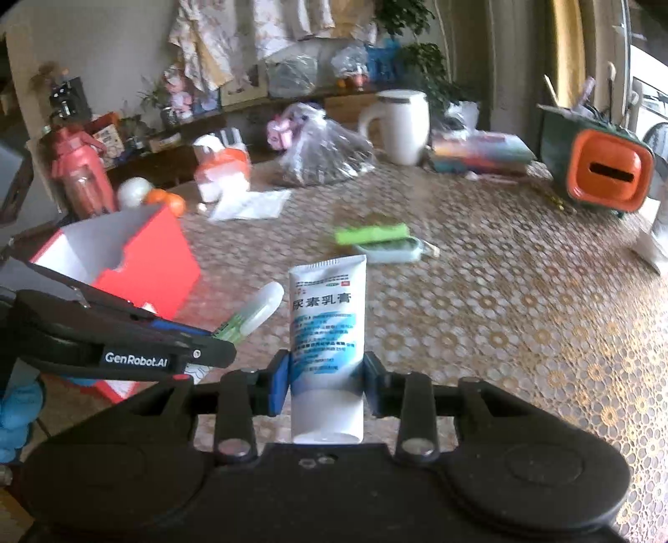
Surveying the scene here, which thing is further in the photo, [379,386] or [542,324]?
[542,324]

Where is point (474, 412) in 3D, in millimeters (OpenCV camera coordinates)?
(37, 32, 68)

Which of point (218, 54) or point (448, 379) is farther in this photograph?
point (218, 54)

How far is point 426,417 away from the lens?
6.7 cm

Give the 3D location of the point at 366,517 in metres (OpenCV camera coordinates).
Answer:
(0.006, 0.037, 0.039)

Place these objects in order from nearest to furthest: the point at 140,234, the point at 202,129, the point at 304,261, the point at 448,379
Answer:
the point at 448,379
the point at 140,234
the point at 304,261
the point at 202,129

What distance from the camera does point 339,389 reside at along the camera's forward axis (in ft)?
0.415

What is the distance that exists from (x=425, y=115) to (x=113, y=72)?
2454mm

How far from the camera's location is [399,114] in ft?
1.552

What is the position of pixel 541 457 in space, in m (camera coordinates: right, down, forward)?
(0.044, 0.035, 0.045)

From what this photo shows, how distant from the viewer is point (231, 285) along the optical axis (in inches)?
14.15

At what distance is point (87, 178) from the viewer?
40.4 centimetres

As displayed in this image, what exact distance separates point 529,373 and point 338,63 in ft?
5.667

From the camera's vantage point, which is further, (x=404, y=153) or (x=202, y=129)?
(x=202, y=129)

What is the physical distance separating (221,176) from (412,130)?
1.150ft

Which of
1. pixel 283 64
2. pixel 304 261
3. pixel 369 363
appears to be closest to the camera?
pixel 369 363

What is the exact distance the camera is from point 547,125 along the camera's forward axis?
388 millimetres

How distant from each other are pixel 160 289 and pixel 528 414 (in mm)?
341

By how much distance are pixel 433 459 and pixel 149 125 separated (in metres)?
2.528

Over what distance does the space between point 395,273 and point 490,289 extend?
0.105 m

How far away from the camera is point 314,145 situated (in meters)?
0.508

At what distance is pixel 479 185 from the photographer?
0.457 metres

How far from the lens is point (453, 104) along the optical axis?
4.138 feet
